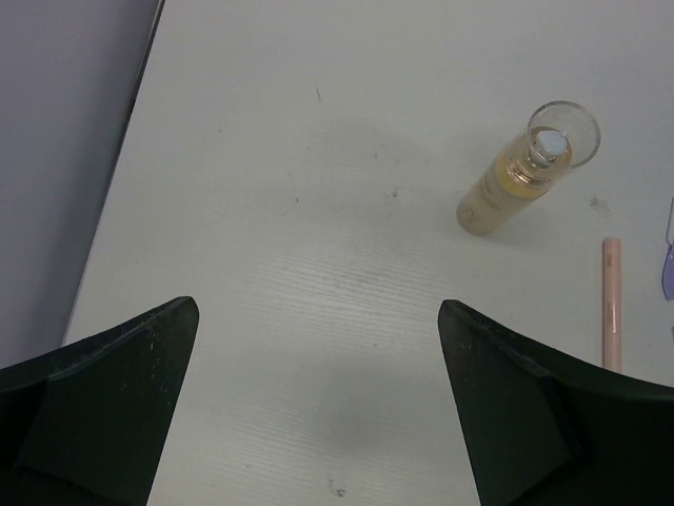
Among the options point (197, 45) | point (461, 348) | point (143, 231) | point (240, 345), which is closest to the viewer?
point (461, 348)

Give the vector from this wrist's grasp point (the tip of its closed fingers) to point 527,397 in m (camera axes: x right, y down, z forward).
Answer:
(0.045, 0.011, -0.066)

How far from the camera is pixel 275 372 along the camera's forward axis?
37.5 centimetres

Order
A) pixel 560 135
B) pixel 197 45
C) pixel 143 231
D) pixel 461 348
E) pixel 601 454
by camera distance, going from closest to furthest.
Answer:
pixel 601 454 → pixel 461 348 → pixel 560 135 → pixel 143 231 → pixel 197 45

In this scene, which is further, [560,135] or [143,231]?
[143,231]

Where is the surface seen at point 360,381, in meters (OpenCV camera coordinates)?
(0.025, 0.109, 0.369)

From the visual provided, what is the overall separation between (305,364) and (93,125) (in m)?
0.337

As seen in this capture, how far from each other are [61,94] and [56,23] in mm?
61

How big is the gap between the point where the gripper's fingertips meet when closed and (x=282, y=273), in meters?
0.246

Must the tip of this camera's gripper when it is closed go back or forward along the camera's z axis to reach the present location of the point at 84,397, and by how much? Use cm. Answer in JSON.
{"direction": "back", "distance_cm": 6.6}

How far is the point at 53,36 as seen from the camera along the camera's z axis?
14.71 inches

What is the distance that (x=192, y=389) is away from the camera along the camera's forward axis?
376 millimetres

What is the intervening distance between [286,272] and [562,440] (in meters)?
0.332

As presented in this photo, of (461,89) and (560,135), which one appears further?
(461,89)

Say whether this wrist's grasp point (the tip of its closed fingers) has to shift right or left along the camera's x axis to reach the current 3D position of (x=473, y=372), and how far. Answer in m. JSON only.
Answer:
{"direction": "right", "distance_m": 0.045}

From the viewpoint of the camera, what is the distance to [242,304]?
0.388 m

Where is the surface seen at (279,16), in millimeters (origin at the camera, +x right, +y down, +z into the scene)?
(-58, -265, 444)

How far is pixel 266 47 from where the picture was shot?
43.8cm

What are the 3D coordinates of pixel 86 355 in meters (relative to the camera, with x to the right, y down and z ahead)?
(-0.054, 0.021, 0.090)

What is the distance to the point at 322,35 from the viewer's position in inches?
17.20

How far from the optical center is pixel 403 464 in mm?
354

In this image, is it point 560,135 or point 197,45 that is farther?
point 197,45

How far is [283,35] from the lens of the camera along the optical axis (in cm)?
44.0

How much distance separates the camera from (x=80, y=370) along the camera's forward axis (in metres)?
0.083

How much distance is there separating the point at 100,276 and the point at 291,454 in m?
0.250

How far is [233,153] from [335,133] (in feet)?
0.346

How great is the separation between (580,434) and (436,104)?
400mm
